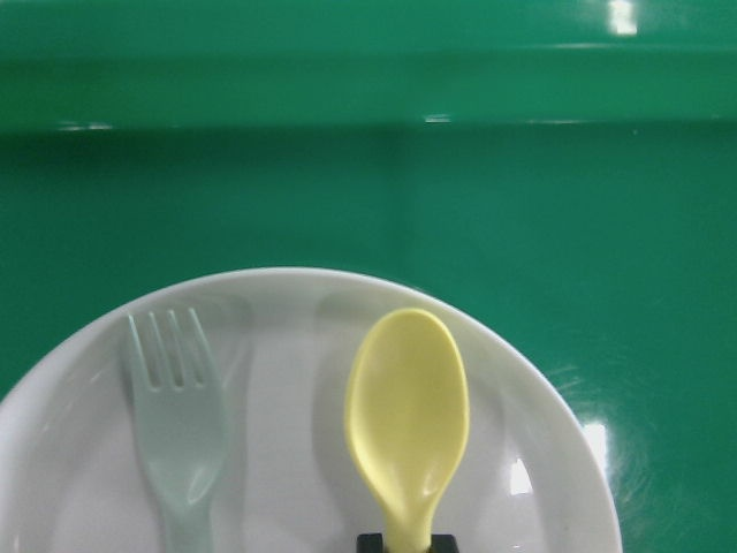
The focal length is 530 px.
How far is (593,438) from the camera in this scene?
0.17m

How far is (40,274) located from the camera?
156 mm

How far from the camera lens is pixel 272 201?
0.16 meters

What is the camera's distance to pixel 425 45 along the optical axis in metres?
0.13

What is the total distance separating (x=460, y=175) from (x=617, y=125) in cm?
5.0

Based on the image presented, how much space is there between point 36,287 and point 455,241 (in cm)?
12.5

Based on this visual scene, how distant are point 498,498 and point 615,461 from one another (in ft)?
0.14

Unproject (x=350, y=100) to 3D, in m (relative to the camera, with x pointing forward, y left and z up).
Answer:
(0.147, 0.005, 0.049)

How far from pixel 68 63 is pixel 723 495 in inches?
8.94

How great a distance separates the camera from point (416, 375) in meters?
0.15

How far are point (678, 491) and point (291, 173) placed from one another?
0.522 ft

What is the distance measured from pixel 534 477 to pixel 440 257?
0.07 m

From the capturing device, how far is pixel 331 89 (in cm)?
14.2

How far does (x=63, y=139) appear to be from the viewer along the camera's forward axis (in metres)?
0.15

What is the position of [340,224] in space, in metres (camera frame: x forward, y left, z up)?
(0.160, 0.008, 0.016)

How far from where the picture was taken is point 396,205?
0.16 meters

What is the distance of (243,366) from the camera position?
0.15 metres

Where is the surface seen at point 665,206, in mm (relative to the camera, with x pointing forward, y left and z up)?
(165, -92, 22)
